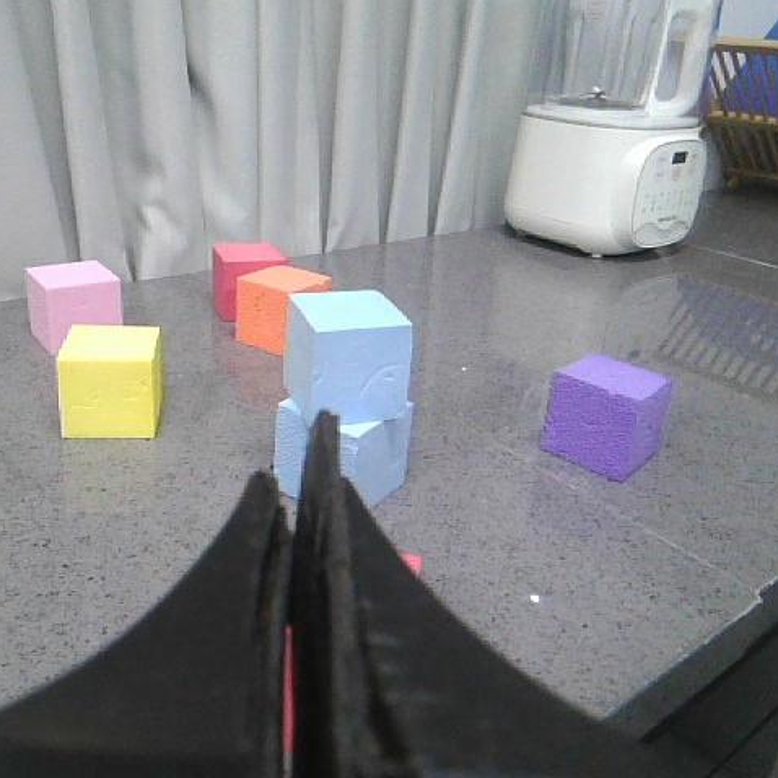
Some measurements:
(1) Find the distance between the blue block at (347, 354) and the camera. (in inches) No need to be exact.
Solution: It's 17 in away.
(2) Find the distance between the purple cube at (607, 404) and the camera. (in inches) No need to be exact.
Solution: It's 21 in away.
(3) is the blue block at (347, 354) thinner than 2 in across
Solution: No
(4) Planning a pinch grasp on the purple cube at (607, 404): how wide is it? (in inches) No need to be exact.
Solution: Around 3 in, I'd say.
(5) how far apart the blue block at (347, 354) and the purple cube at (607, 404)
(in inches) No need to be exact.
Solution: Estimated: 8 in.
